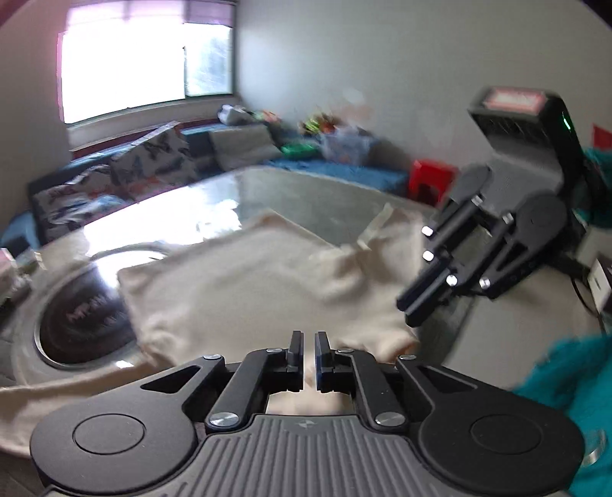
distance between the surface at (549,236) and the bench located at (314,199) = 19 in
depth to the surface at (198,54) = 92 in
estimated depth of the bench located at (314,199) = 23 in
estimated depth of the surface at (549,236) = 5 in
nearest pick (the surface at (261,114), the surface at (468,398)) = The surface at (468,398)
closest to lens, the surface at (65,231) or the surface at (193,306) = The surface at (193,306)
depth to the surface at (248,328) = 10 in
